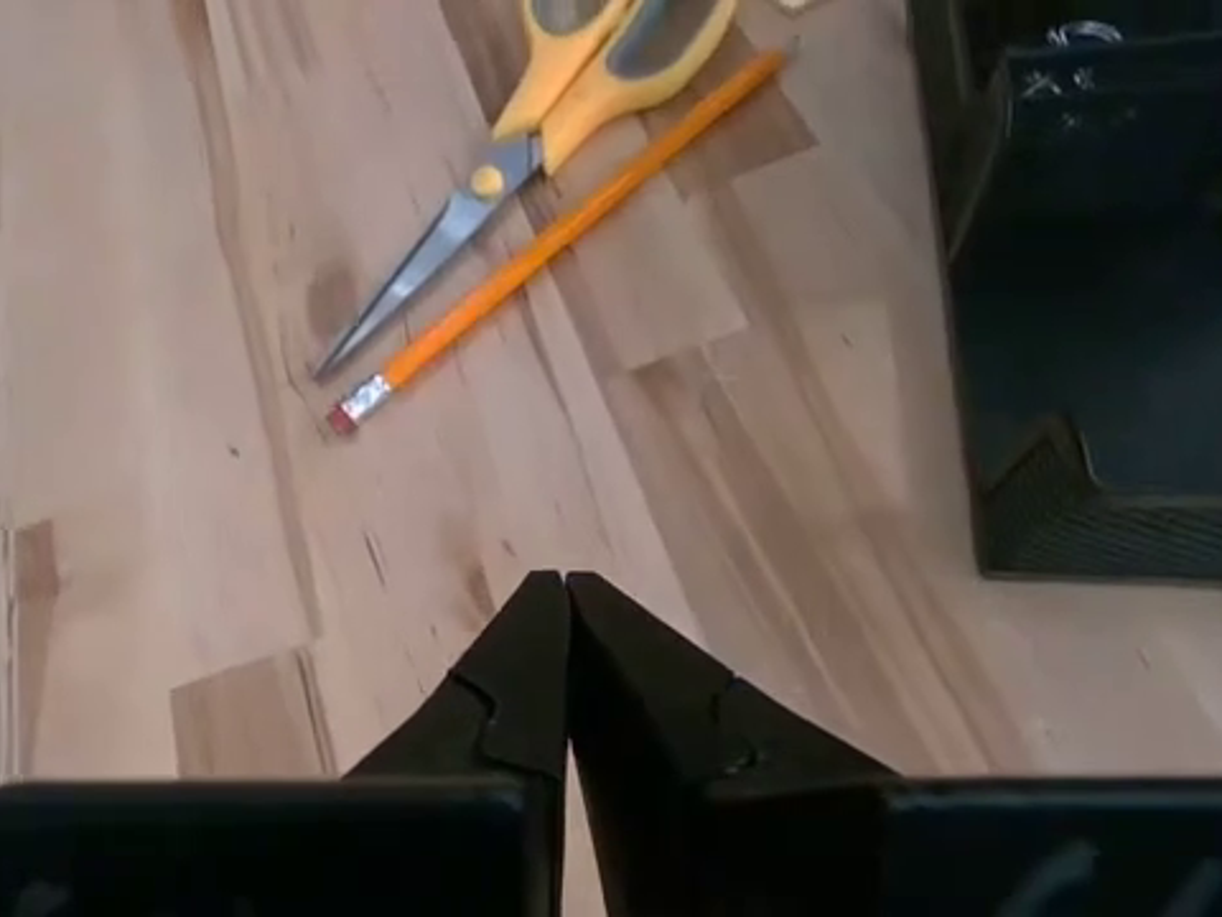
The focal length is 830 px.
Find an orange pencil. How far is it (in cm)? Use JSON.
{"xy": [568, 227], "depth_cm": 23.9}
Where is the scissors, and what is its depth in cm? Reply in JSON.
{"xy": [619, 49], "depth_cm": 26.0}
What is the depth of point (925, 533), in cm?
18.7
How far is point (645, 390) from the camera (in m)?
0.217
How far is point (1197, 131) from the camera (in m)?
0.183
